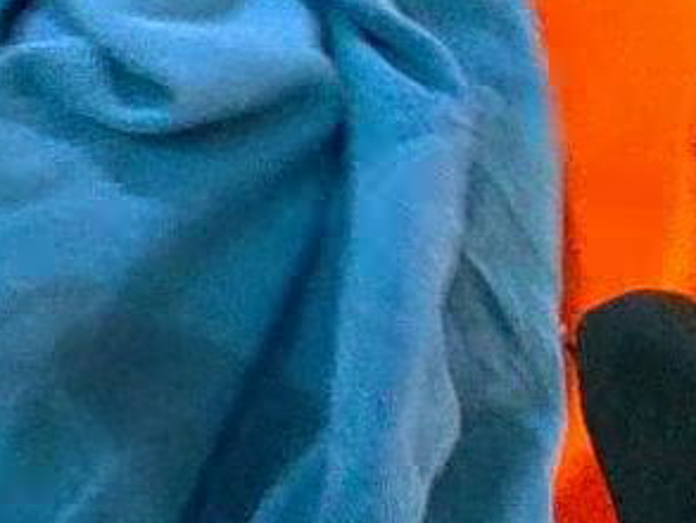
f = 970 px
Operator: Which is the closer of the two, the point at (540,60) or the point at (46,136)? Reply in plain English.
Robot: Should be the point at (46,136).
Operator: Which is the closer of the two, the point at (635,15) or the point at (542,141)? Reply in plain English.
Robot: Should be the point at (542,141).
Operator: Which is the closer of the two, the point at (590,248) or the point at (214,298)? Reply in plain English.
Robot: Should be the point at (214,298).
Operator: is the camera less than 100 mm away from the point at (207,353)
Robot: No.
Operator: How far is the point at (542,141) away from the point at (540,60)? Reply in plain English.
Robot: approx 13 mm
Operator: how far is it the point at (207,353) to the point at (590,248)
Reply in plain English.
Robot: Roughly 104 mm in a straight line.
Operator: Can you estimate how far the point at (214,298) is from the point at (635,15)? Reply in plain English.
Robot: It's about 150 mm.
